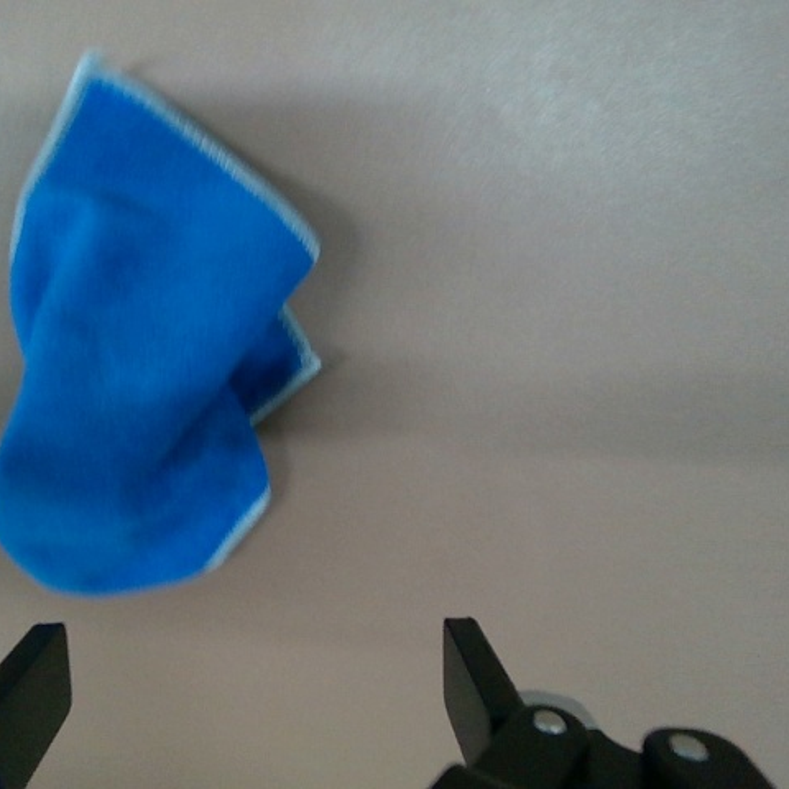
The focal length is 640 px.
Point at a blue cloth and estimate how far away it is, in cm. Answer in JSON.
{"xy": [160, 258], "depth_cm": 24.5}
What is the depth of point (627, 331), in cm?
25.8
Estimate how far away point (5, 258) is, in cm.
27.9
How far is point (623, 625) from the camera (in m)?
0.315
